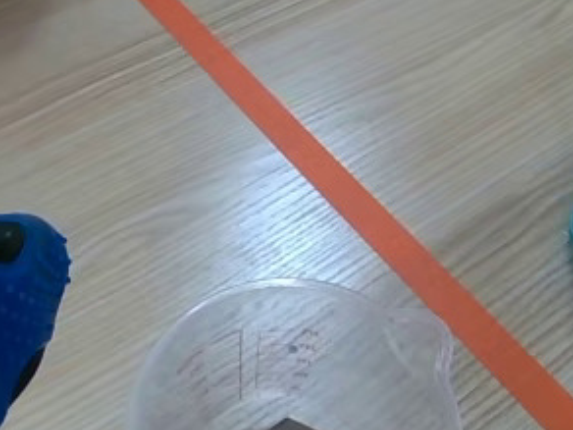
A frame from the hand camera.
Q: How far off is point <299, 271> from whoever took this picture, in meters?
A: About 0.345 m
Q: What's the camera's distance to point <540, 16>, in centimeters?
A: About 46.0 cm
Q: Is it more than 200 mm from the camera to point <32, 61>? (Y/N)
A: Y
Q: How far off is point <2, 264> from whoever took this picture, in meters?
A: About 0.098 m
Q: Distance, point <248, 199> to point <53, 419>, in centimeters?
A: About 13.3 cm
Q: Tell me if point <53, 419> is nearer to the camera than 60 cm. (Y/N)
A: Y
